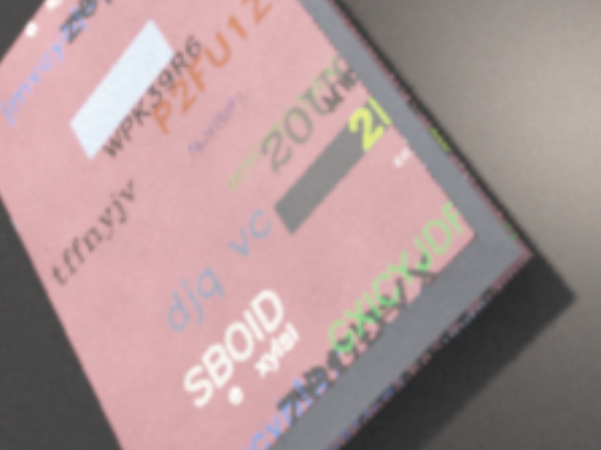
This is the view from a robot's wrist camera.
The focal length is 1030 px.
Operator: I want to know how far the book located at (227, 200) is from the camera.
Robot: 28.4 centimetres
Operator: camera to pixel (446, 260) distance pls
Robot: 23.4 centimetres
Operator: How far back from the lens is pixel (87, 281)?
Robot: 31.5 centimetres
